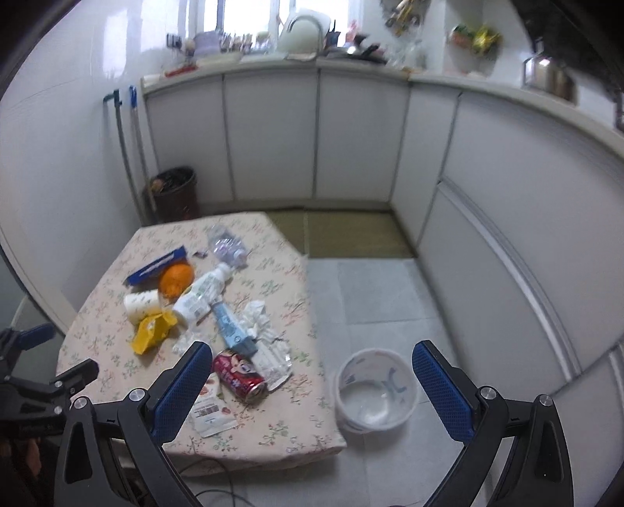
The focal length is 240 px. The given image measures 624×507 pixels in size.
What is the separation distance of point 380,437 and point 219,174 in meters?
1.195

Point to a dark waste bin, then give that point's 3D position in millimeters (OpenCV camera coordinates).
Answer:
(173, 193), at (-567, -327, 817)

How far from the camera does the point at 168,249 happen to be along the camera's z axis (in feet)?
1.914

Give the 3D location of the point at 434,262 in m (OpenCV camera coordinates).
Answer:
(0.429, -0.041, 0.777)

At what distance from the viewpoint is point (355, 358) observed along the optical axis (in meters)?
0.488

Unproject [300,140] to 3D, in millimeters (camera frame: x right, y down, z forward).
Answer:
(-53, -577, 927)

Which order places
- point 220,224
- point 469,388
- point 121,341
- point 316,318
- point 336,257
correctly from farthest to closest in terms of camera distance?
point 336,257
point 316,318
point 220,224
point 121,341
point 469,388

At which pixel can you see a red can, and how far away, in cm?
[238,375], 32.1 cm

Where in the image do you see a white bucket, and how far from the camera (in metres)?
[375, 392], 0.570 metres

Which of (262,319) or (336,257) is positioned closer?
(262,319)

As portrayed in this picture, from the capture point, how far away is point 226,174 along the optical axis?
3.310 feet

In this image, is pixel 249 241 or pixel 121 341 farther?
pixel 249 241

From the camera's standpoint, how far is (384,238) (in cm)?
107.3

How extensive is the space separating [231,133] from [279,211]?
18.80 inches

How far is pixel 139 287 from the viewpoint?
1.600ft

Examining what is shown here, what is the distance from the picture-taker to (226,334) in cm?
36.3

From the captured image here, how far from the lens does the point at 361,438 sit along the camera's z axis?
1.623 ft

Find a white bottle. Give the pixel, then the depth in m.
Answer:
(202, 293), 0.454 m

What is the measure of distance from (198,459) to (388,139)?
1.236 m

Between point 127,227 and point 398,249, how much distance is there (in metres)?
1.169

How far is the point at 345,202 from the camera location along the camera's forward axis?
117.1cm
